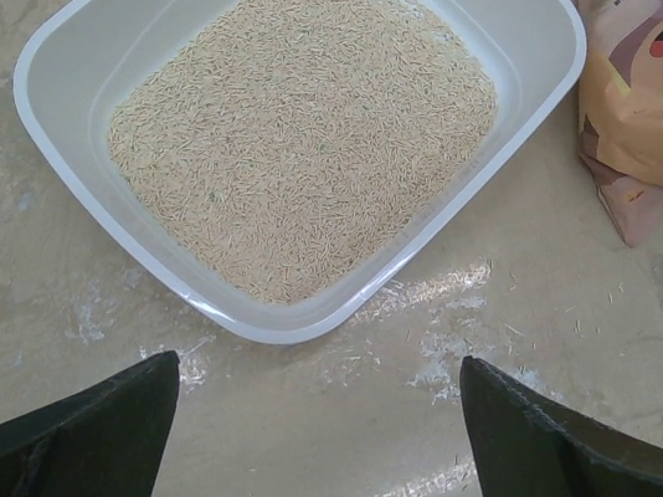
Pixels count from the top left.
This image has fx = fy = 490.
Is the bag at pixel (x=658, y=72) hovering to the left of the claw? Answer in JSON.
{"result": false}

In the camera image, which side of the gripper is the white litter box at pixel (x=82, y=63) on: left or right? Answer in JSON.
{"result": "left"}

